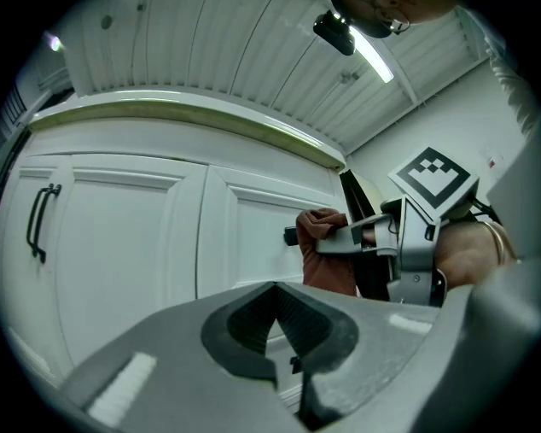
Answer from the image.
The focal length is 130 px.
1. In three-dimensional space, how far apart are pixel (163, 162) and pixel (179, 146)?
4.1 cm
2. Pixel (310, 305) or pixel (320, 157), which one's closer?
pixel (310, 305)
3. Guess how far pixel (163, 162) is from the lens.
15.4 cm
4. Between pixel (261, 222) and pixel (310, 305), what's the distance?
15.0 cm
